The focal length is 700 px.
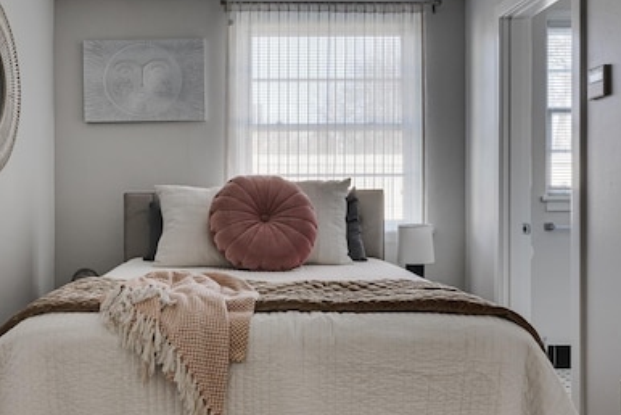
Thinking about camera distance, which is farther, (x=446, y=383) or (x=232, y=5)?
(x=232, y=5)

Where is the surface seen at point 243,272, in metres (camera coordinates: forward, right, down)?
(3.30, -0.32, 0.31)

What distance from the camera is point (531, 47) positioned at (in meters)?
4.02

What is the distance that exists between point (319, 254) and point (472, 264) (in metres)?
1.28

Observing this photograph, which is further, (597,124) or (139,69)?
(139,69)

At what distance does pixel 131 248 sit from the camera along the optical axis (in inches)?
155

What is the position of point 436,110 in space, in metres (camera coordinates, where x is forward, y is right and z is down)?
(4.57, 0.80, -0.62)

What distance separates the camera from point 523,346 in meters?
1.95

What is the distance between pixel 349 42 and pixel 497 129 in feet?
3.62

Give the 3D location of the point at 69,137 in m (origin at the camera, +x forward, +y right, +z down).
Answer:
(4.36, -1.54, -0.45)

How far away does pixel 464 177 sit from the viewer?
15.0ft

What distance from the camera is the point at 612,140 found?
8.83 feet

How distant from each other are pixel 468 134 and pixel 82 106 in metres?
2.47

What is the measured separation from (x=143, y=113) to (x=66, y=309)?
264 centimetres

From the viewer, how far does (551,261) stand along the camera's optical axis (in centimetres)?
443

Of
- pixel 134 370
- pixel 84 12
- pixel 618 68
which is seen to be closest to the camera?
pixel 134 370

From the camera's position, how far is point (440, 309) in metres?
2.01

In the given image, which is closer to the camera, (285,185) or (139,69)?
(285,185)

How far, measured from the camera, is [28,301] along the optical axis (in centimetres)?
377

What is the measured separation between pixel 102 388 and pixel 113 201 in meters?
2.72

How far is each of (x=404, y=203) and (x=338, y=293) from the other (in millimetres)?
2444

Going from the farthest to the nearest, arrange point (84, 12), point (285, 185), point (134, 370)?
point (84, 12) → point (285, 185) → point (134, 370)

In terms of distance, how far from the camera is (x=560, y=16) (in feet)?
14.7
